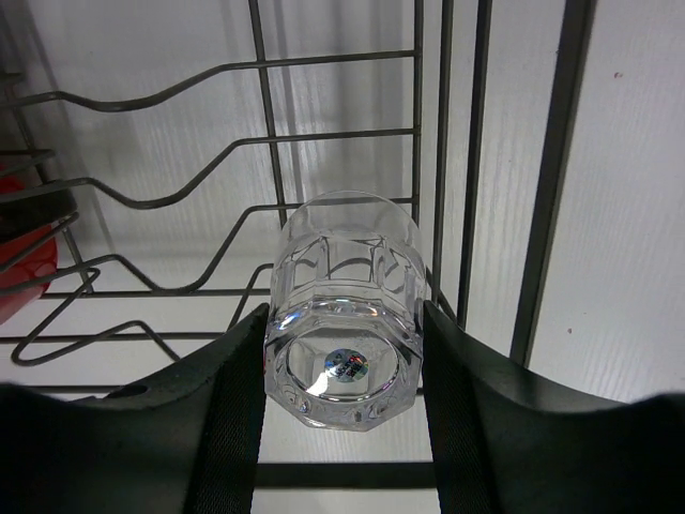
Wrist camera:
Which is closer to where the photo was taken from, the spot at pixel (370, 285) or the rack at (551, 161)? Between the spot at pixel (370, 285) and the rack at (551, 161), the one that comes first in depth is the rack at (551, 161).
Is the spot at pixel (71, 116) less than 10 centimetres from the camera? Nope.
Let me know the depth of the spot at pixel (218, 180). Measure in centimeters. Along the camera's viewing axis, the spot at pixel (218, 180) is 21.0 centimetres out.
What's the camera depth reading for the spot at pixel (376, 289)? Measure in centimeters. The camera's distance to the spot at pixel (376, 289) comes out to 13.3 centimetres.
how far away is the spot at pixel (324, 64) from the camera in this shot
Measure in centimeters. The camera's distance to the spot at pixel (324, 64) comes out to 18.3 centimetres.
Measure how far the spot at pixel (376, 289) and the rack at (551, 161) are from each other. Measure in centimeters. As the crow flies, the spot at pixel (376, 289) to the rack at (551, 161) is 6.4 centimetres.
Camera distance of the spot at pixel (179, 261)? Measure in centimeters. The spot at pixel (179, 261) has a depth from the camera of 23.3 centimetres.
what is distance of the spot at pixel (523, 372) to the camera
Measure in centimeters. From the viewpoint of this photo, the spot at pixel (523, 372) is 8.6 centimetres away.
